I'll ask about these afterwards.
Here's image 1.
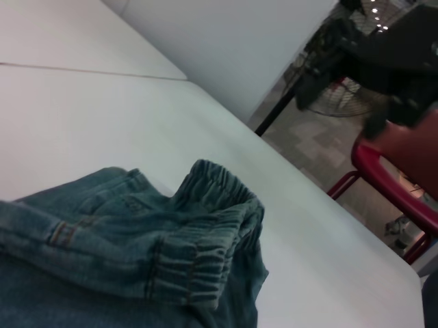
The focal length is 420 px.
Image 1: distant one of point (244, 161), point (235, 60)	point (235, 60)
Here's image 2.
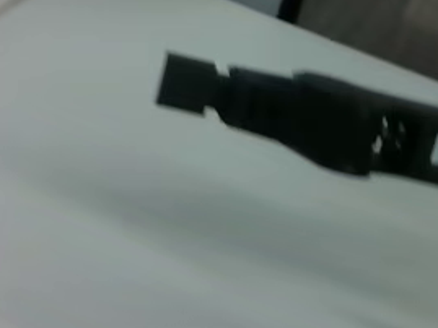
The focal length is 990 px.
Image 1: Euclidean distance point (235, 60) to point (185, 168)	47.6 cm
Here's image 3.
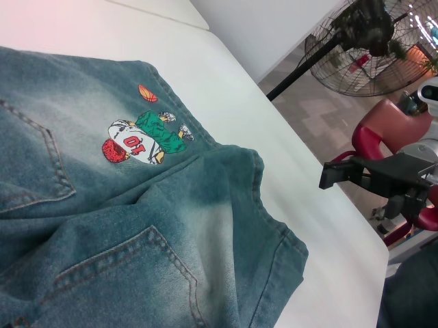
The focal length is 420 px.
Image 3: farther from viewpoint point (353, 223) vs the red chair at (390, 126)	the red chair at (390, 126)
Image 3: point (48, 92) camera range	33.7 cm
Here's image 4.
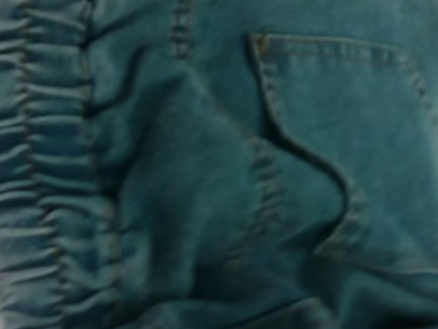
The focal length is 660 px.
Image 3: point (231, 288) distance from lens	32.2 cm
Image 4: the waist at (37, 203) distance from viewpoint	19.2 cm
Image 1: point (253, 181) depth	64.6 cm
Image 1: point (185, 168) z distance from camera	54.0 cm
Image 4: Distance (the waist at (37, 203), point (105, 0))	6.5 cm
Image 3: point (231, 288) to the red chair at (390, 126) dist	156.0 cm
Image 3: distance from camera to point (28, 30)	41.9 cm
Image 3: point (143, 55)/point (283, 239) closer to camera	point (283, 239)
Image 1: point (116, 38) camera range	81.3 cm
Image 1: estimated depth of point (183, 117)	68.8 cm
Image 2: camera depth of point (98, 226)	48.5 cm
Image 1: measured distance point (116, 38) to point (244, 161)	36.0 cm
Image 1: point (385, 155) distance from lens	168.7 cm
